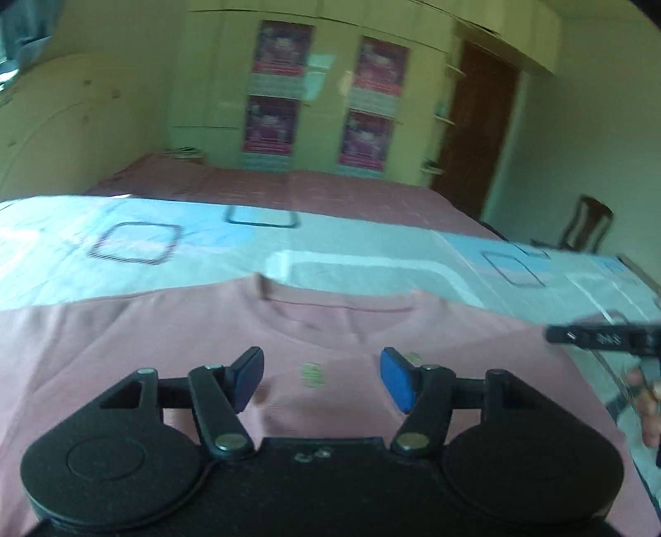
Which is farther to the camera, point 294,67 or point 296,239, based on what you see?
point 294,67

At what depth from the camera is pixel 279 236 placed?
1.310 feet

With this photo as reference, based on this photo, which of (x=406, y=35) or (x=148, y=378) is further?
(x=406, y=35)

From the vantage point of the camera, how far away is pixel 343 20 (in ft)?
5.485

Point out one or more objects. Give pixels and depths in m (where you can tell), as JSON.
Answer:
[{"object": "wooden chair", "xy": [587, 222]}, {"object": "small pink shirt", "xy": [123, 343], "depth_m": 0.191}]

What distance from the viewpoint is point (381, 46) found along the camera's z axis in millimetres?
1820

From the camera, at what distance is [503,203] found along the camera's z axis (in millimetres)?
3006

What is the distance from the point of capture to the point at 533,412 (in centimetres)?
6.1

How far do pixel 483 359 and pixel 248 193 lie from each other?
1350 mm

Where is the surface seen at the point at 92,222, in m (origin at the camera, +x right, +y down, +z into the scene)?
(-0.327, -0.083, 0.340)

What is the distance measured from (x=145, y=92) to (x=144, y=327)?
186.8 centimetres

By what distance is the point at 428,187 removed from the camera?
112.27 inches

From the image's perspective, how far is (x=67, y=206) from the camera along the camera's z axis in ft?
1.197

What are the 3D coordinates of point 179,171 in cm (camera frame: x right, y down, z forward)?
(-78.2, -59.0, 146.5)

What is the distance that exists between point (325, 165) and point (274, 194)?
103.9cm

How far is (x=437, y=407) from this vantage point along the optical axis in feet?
0.242

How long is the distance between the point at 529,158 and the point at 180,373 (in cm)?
357.1

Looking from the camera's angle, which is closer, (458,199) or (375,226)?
(375,226)
